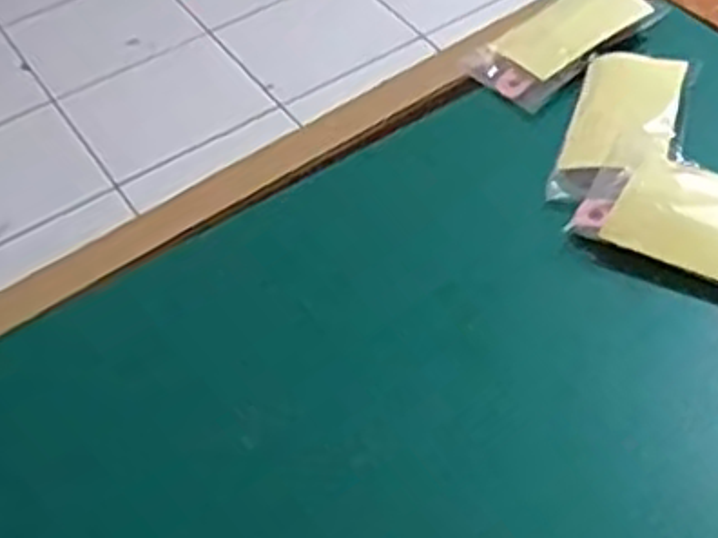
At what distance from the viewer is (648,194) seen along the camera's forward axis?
494 millimetres

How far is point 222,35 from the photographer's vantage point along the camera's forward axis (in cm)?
215.0

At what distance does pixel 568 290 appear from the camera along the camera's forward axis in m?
0.513

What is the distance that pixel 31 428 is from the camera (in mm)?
551

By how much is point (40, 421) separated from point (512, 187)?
0.250 meters

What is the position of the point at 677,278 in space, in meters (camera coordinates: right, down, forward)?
(0.156, 0.005, 0.486)

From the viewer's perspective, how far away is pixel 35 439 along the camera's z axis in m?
0.550

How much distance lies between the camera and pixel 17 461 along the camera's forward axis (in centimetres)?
54.9

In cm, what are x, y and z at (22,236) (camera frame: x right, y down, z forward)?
(-51.3, -6.3, 192.1)

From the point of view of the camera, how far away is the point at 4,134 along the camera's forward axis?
205.9 centimetres

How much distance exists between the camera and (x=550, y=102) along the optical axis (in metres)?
0.590

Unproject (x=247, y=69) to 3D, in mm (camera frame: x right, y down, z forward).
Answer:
(-190, -390, 2102)

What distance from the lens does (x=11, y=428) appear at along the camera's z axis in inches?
21.70
